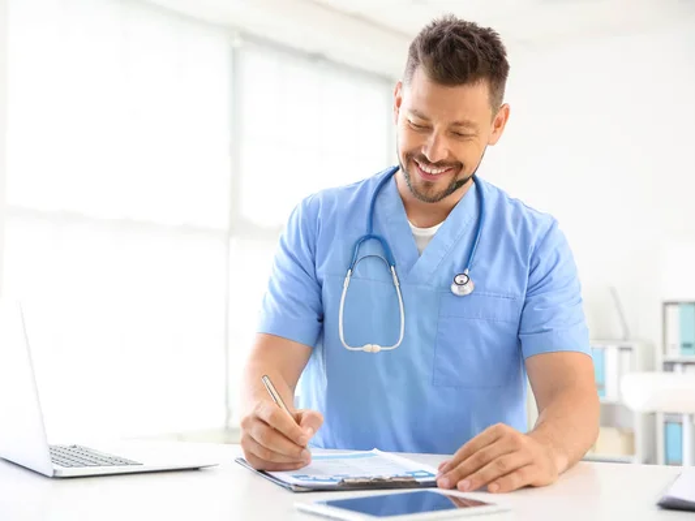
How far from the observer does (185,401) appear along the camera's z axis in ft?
15.2

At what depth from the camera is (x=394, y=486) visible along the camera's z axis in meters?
1.25

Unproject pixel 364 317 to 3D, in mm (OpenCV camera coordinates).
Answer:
(32, 107, 1805)

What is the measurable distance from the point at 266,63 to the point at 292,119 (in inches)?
13.4

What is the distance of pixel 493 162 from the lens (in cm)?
623

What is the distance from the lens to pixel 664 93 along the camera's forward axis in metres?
5.57

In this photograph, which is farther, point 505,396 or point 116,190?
point 116,190

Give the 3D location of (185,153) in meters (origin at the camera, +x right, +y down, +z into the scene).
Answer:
(-0.78, -0.52, 4.63)

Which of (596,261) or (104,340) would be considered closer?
(104,340)

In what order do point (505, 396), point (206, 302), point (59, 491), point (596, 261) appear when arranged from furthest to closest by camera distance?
point (596, 261)
point (206, 302)
point (505, 396)
point (59, 491)

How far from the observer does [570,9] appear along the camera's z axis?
5.21m

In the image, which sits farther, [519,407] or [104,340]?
[104,340]

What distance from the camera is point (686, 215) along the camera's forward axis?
17.9 feet

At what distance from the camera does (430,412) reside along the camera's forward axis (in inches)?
69.4

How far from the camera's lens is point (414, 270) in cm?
182

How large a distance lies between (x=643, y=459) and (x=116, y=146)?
10.5 ft

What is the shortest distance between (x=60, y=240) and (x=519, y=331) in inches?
110

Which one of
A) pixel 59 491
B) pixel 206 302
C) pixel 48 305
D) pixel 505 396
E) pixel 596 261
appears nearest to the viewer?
pixel 59 491

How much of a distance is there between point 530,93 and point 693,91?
1.02 metres

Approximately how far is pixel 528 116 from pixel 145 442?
477 cm

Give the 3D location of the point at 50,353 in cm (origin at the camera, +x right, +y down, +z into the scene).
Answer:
(-125, 39, 400)

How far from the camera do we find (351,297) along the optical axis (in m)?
1.82

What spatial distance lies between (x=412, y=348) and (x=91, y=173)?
110 inches
